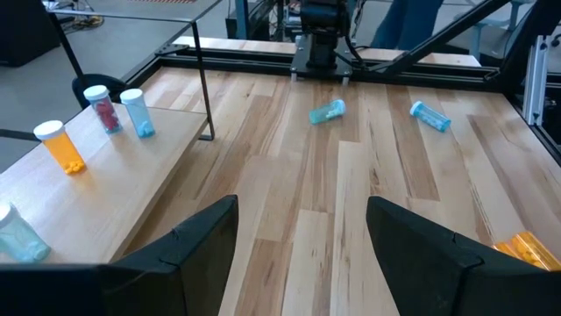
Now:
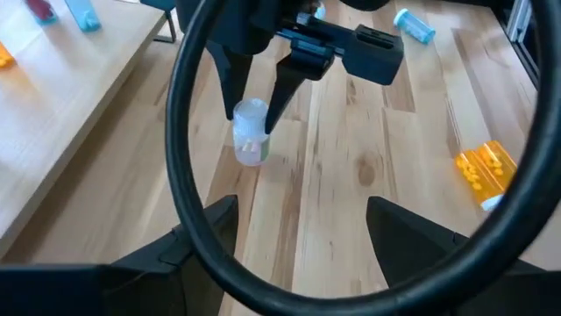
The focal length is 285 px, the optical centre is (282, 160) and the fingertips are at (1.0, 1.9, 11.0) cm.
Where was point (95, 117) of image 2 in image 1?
[144, 216]
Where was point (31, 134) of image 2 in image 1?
[91, 234]
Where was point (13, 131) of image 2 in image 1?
[78, 230]
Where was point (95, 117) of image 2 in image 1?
[145, 216]
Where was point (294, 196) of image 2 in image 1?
[324, 291]
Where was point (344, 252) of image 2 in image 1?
out of view
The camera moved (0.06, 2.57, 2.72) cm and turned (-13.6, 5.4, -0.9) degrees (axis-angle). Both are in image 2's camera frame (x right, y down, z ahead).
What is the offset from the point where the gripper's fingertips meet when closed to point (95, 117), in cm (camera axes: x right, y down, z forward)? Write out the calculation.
Same point in image 1: (144, 216)
Lens distortion: small
With the camera's turn undone = (144, 216) rotated by (13.6, -5.4, 0.9) degrees = (112, 146)
Parallax in y = 146 - 117 = 29 px
Pixels from centre = 146 - 160 = -14 px
Depth = (focal length × move down - pixels from centre × move ahead) / parallax = (285 × 2.57 - (-14) × 2.72) / 29 = (732.45 - (-38.08)) / 29 = 770.53 / 29 = 26.6 cm
Right of the camera ≈ -17.7 cm
Down from the camera ≈ -4.1 cm
From the fingertips = (right, down, depth) - fingertips = (-17.7, -4.1, 26.6) - (1.0, 1.9, 11.0) = (-18.7, -6.0, 15.6) cm
Between the fingers? no
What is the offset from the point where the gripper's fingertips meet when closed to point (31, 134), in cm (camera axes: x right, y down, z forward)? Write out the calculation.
Same point in image 1: (91, 234)
Lens distortion: small
With the camera's turn undone = (91, 234) rotated by (13.6, -5.4, 0.9) degrees = (56, 164)
Parallax in y = 164 - 134 = 30 px
Pixels from centre = 164 - 160 = 4 px
Depth = (focal length × move down - pixels from centre × move ahead) / parallax = (285 × 2.57 - 4 × 2.72) / 30 = (732.45 - 10.88) / 30 = 721.57 / 30 = 24.1 cm
Right of the camera ≈ -21.6 cm
Down from the camera ≈ -2.2 cm
From the fingertips = (right, down, depth) - fingertips = (-21.6, -2.2, 24.1) - (1.0, 1.9, 11.0) = (-22.6, -4.1, 13.1) cm
Between the fingers? no
